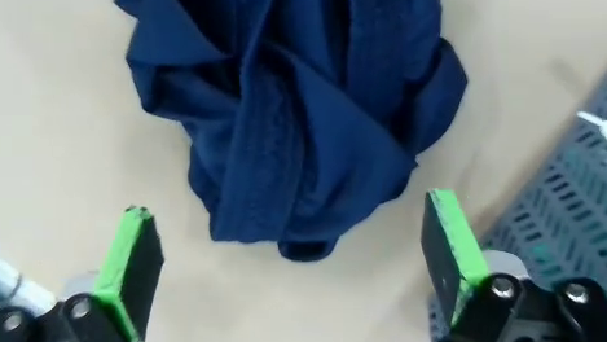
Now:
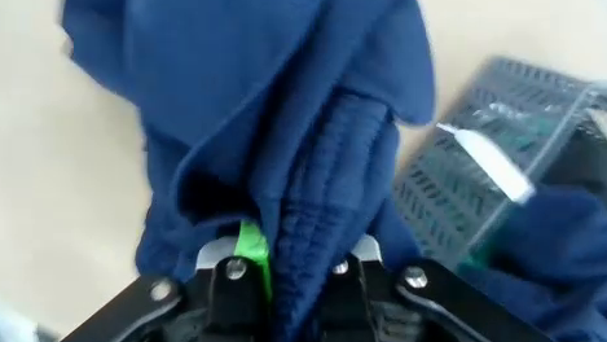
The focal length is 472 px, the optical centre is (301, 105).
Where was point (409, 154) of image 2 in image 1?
[546, 153]
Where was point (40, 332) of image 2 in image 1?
hidden
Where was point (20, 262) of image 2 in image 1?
[96, 270]
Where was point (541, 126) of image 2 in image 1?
out of view
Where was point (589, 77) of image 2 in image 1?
out of view
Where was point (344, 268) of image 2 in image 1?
on the gripper
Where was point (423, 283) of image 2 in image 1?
on the gripper
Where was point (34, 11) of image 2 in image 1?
out of view
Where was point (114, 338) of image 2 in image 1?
on the gripper
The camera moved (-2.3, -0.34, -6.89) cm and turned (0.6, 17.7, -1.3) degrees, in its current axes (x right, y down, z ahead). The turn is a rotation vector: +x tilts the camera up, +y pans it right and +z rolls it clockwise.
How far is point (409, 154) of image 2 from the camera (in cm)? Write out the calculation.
Same point in image 1: (546, 153)
Lens distortion: too large to triangulate
Depth ≈ 40.1 cm
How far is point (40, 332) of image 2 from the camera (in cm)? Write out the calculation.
Same point in image 1: hidden, so can't triangulate
Depth ≈ 53.5 cm
